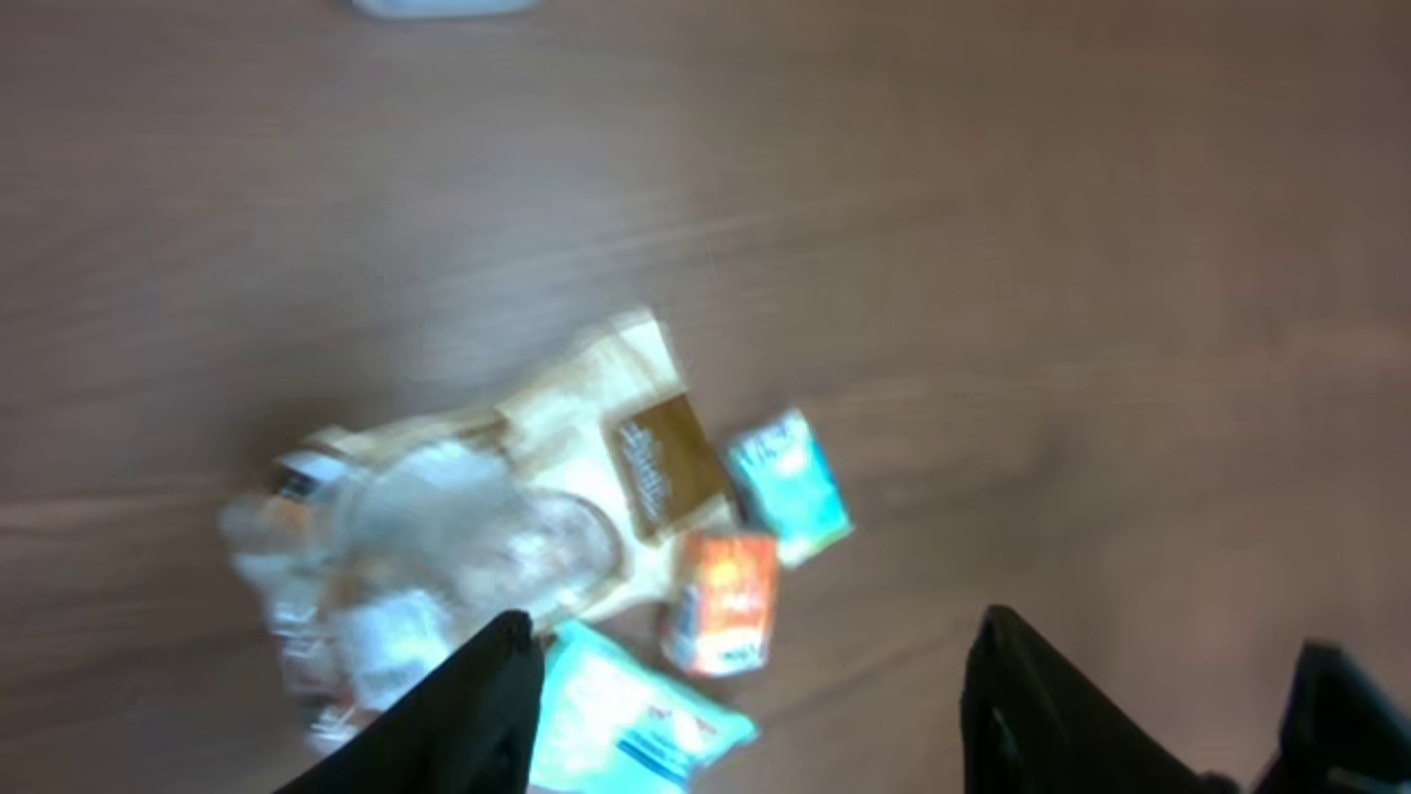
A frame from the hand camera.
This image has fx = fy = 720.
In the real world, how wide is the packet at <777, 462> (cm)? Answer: 5.1 centimetres
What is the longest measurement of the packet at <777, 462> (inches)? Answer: 3.1 inches
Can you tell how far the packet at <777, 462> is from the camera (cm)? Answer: 39.0 centimetres
